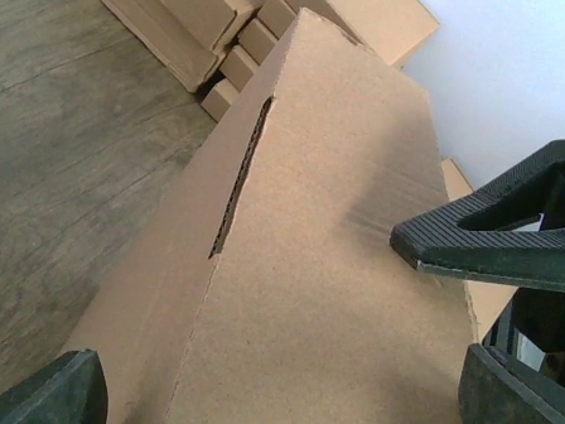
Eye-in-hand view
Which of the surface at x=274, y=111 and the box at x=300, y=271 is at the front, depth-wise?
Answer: The box at x=300, y=271.
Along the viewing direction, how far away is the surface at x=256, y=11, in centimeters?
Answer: 48.2 centimeters.
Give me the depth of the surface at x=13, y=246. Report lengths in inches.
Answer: 13.3 inches.
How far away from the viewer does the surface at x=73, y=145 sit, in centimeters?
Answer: 40.4 centimeters.
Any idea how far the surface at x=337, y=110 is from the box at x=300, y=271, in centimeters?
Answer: 6.9 centimeters.
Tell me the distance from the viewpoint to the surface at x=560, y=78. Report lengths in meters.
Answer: 0.576 meters.
